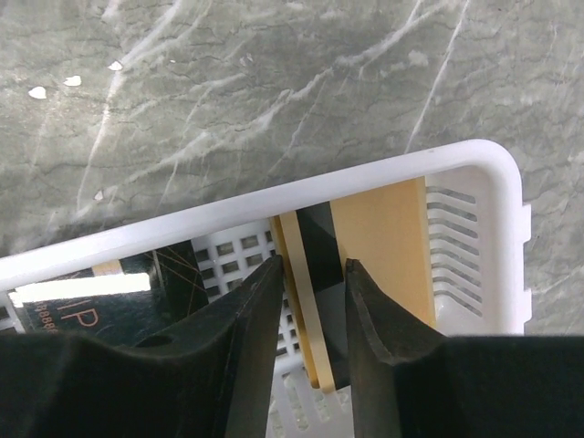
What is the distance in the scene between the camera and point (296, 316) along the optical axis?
0.153 m

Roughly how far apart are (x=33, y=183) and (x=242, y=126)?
0.230 ft

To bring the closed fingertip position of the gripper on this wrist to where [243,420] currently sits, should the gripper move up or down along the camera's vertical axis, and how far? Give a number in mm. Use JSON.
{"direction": "down", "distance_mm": 22}

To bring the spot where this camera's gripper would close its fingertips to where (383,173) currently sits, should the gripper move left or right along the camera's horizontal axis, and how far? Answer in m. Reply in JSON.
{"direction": "right", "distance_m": 0.020}

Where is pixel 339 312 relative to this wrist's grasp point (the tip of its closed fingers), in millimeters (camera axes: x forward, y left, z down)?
(4, -11, 18)

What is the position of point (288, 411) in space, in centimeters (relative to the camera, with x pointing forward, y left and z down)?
(16.0, 0.1, 7.7)

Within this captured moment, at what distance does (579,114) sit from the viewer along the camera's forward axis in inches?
6.98

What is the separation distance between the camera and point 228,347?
0.242 ft

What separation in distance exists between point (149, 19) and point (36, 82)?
0.039 metres

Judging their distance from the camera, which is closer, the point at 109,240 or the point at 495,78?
the point at 109,240

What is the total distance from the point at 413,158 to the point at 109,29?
10.3 centimetres

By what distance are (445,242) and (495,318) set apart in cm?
3.6

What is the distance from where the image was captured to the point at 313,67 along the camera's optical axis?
0.473 ft

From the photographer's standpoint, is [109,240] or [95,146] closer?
[109,240]

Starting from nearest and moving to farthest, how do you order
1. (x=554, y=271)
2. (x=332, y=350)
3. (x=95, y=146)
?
(x=95, y=146), (x=332, y=350), (x=554, y=271)

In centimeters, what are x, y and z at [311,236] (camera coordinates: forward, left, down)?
(14.1, -0.7, 0.6)

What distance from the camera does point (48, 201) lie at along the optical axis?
0.451 feet

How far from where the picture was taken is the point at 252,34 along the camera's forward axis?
0.449 feet

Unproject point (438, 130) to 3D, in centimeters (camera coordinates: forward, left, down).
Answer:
(16.2, -6.2, -3.7)

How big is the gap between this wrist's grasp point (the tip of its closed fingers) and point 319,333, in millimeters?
27

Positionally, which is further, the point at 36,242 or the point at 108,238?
the point at 36,242

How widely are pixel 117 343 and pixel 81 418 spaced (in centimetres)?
11.5

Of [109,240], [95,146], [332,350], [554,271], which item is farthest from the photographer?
[554,271]

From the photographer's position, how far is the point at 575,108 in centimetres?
17.5

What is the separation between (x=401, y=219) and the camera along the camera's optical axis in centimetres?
14.8

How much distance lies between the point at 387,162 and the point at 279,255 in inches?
2.09

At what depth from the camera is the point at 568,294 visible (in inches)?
8.19
